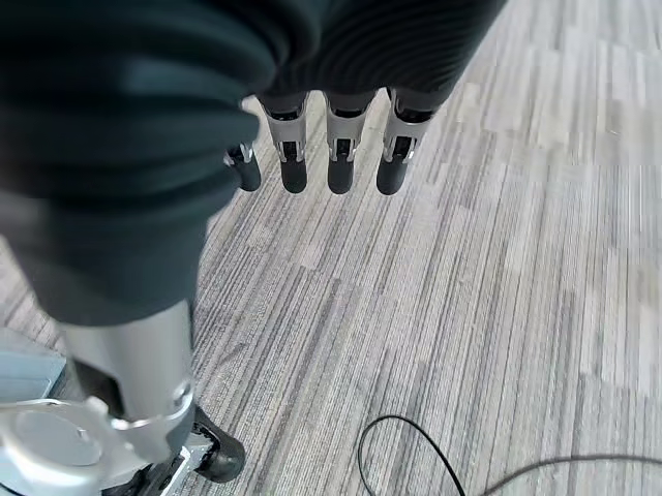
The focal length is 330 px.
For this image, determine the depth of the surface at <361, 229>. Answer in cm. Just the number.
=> 62.0
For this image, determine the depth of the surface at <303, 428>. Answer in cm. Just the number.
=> 49.0
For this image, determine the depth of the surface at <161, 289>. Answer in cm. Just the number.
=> 7.1
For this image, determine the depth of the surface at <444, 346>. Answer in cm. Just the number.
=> 55.2
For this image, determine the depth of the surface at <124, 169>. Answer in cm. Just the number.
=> 5.0
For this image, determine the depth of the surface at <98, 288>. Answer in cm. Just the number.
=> 6.5
